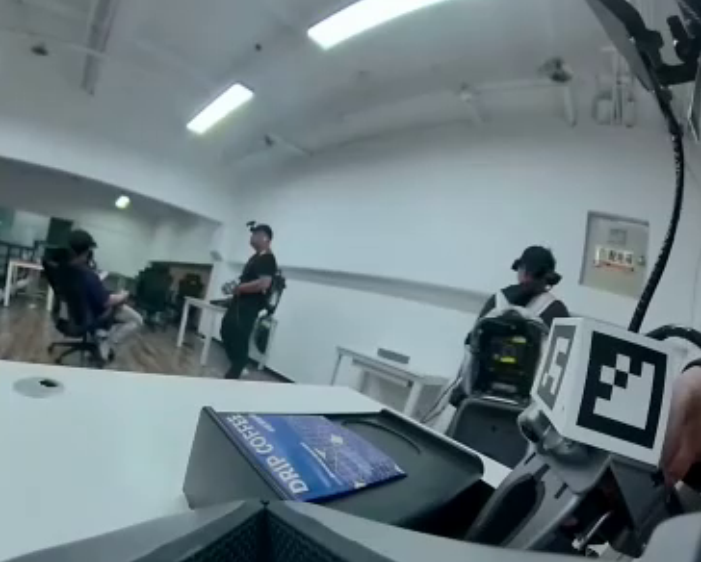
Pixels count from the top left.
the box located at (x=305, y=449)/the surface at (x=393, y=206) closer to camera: the box located at (x=305, y=449)
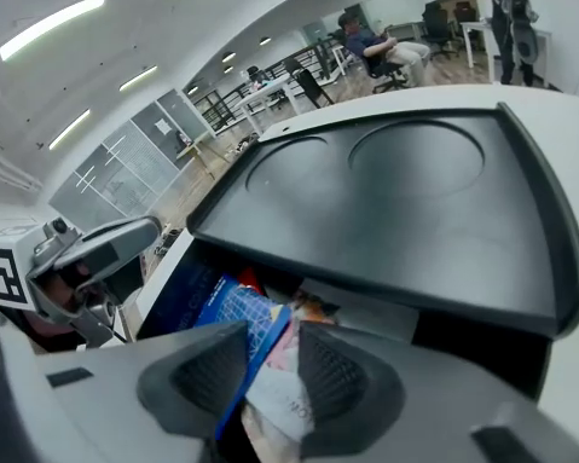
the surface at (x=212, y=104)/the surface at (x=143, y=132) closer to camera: the surface at (x=143, y=132)
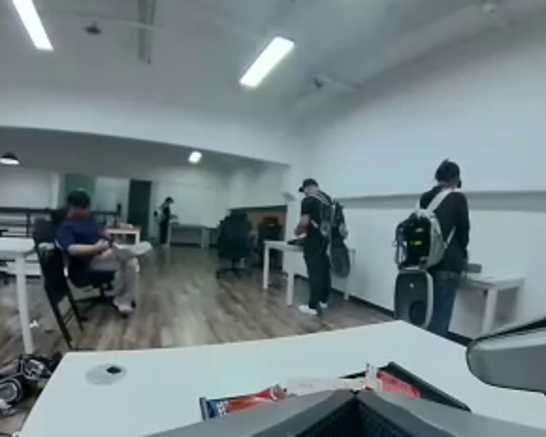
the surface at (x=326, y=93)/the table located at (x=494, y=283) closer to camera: the table located at (x=494, y=283)
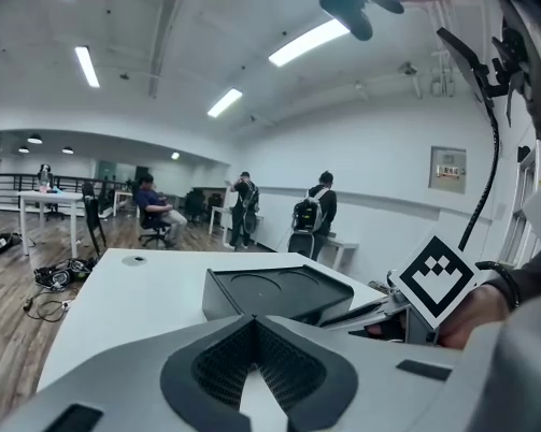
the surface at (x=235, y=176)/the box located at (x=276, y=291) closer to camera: the box located at (x=276, y=291)
